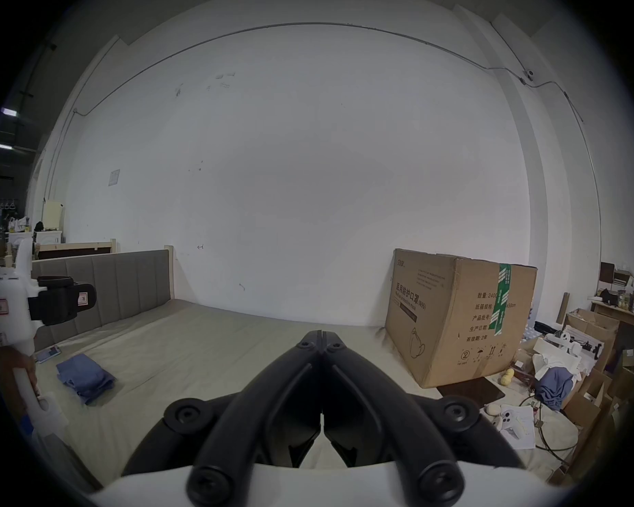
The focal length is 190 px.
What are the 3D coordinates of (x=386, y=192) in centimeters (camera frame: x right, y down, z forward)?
(42.0, -36.8, 109.1)

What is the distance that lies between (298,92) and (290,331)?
157.2 centimetres

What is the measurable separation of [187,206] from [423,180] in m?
1.604

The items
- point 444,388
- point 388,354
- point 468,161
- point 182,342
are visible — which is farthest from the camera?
point 468,161

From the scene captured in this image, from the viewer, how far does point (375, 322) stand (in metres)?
1.146

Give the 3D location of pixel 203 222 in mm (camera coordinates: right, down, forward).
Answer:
(-766, -210, 1159)

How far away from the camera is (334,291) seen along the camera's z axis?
1.145m

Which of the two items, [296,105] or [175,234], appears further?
[175,234]

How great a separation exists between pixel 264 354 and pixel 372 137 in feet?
4.417

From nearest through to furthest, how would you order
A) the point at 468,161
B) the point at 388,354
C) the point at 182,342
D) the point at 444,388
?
1. the point at 444,388
2. the point at 182,342
3. the point at 388,354
4. the point at 468,161

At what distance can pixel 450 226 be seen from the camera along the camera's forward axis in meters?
1.078

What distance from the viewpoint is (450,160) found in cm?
103.9

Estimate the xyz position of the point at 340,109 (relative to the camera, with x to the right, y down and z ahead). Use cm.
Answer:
(15.6, -96.1, 106.8)

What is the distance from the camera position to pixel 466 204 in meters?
1.055

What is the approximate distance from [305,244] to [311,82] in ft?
3.934

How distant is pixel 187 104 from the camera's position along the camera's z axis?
3.605 ft

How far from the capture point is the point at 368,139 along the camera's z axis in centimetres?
107.2

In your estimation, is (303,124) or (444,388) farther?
(303,124)

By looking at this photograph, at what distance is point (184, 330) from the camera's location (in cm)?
78.4

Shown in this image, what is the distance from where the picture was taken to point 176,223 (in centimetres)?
116.6

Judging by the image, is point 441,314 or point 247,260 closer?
point 441,314

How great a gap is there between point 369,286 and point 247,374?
2.695 ft

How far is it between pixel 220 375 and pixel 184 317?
568mm
